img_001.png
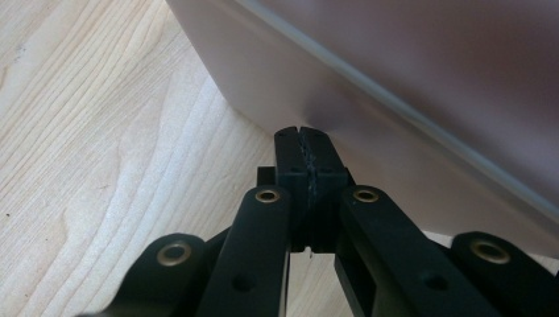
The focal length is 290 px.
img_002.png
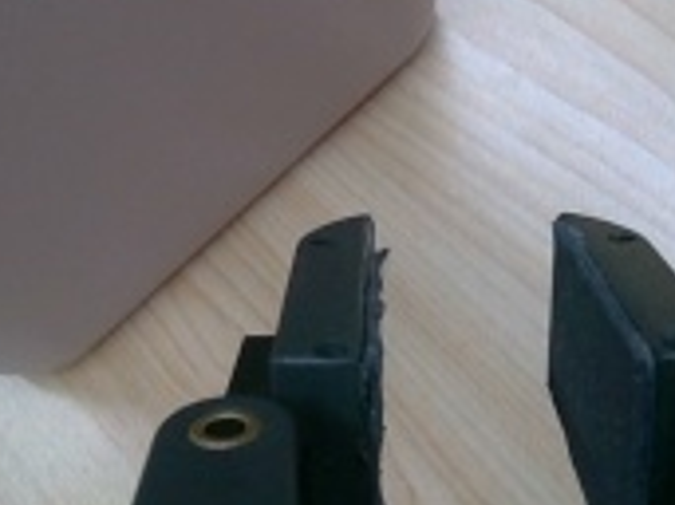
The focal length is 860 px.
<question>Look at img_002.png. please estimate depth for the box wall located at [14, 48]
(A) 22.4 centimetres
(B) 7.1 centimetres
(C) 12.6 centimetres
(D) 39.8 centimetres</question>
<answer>C</answer>
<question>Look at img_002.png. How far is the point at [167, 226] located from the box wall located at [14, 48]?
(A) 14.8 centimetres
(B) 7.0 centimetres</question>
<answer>B</answer>
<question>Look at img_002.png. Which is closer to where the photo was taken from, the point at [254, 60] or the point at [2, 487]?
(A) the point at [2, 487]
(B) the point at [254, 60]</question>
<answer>B</answer>
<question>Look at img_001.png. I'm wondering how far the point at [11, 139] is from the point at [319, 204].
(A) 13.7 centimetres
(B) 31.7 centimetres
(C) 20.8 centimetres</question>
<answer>C</answer>
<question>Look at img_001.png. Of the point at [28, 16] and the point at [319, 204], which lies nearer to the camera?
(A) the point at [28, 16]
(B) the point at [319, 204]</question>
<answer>B</answer>
